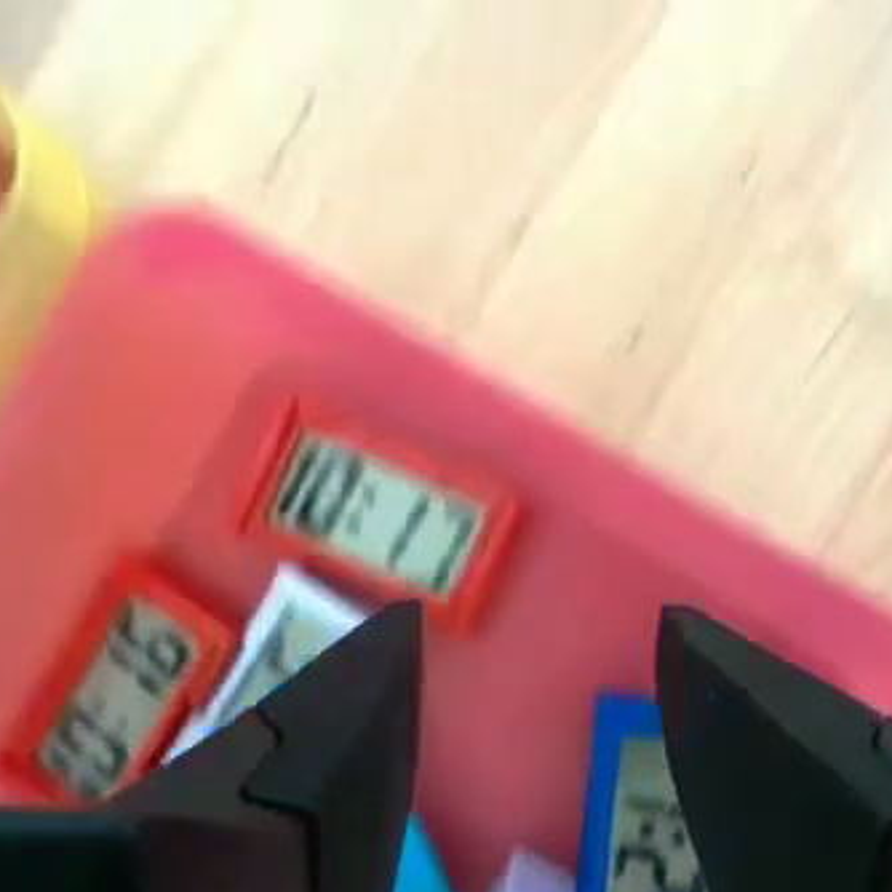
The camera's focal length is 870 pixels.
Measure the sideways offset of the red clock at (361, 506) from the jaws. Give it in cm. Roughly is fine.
Seen from the wrist camera, the red clock at (361, 506) is offset from the fingertips by 3 centimeters left.
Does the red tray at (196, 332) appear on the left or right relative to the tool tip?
In the photo, the red tray at (196, 332) is found to the left of the gripper.
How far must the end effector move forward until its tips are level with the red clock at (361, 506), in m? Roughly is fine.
In the gripper's forward direction, the gap from the tips to the red clock at (361, 506) measures 0.09 meters.
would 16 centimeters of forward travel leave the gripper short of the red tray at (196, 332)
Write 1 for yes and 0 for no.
0
